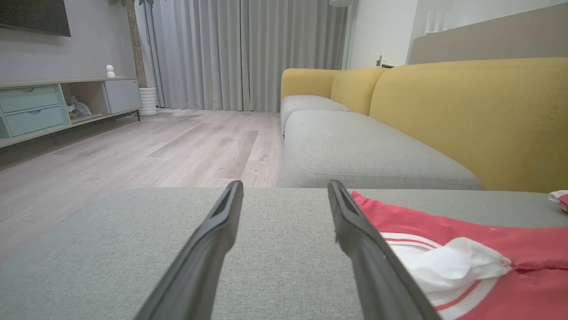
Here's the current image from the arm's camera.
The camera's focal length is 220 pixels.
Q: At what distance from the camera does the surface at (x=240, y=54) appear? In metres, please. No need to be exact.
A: Around 3.3 m.
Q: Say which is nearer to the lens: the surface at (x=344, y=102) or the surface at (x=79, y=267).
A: It's the surface at (x=79, y=267).
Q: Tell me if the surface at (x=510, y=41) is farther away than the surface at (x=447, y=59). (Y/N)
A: N
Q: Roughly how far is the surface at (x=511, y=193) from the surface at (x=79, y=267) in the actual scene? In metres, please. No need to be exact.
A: ~0.8 m
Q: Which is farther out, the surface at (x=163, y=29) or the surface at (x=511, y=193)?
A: The surface at (x=163, y=29), it's more distant.
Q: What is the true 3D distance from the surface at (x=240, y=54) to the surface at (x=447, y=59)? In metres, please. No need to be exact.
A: They're about 2.8 m apart.
